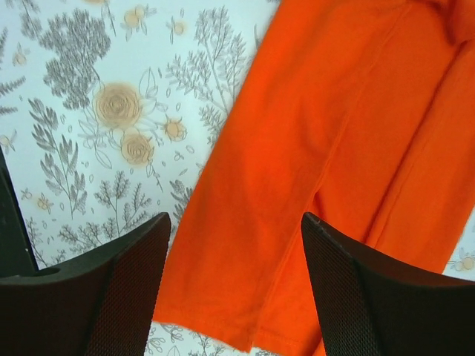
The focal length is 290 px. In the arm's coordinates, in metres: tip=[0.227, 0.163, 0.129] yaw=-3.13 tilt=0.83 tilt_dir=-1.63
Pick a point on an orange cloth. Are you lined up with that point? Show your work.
Orange cloth: at (350, 126)
Spot straight below the gripper: (227, 196)
Gap right in the image ≈ 0.114 m
Gap up in the image ≈ 0.065 m
Image right, in the arm's axes = (cos(yaw), sin(yaw)) = (cos(-3.13), sin(-3.13)) = (-1.000, -0.012)
Image up, in the arm's axes = (-sin(yaw), cos(yaw)) = (0.012, -1.000)
Move = gap right · image right + gap up · image up = 0.114 · (-1.000, -0.012) + 0.065 · (0.012, -1.000) = (-0.113, -0.066) m
Target = tip + move = (0.227, 0.163) + (-0.113, -0.066) = (0.114, 0.097) m
Distance to move = √((-0.113)² + (-0.066)²) = 0.131 m
Lined up (within 0.02 m)? 0.131 ≥ 0.02, so no
